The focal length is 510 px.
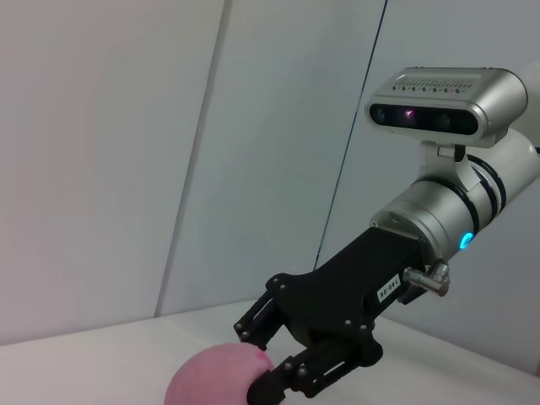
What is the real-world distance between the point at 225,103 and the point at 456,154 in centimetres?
35.2

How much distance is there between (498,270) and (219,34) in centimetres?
56.0

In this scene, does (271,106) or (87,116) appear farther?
(271,106)

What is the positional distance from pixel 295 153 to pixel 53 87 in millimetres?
424

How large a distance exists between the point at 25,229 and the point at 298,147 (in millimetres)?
448

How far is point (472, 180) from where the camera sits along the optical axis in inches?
13.95

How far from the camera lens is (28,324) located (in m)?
0.487

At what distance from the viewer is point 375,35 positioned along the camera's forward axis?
93.4cm

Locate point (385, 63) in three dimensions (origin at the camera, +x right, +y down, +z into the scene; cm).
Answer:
(21.6, -25.3, 92.4)

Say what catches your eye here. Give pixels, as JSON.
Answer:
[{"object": "peach", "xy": [210, 375]}]

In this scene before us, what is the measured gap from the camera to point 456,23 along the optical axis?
0.867 metres

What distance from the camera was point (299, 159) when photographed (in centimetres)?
81.3

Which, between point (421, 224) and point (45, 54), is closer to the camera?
point (421, 224)

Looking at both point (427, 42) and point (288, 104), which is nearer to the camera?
point (288, 104)

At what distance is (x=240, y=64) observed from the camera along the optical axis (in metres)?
0.638

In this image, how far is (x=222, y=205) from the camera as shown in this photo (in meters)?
0.680

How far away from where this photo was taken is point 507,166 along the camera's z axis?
36.7 centimetres

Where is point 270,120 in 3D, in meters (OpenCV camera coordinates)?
(0.009, -0.119, 0.722)
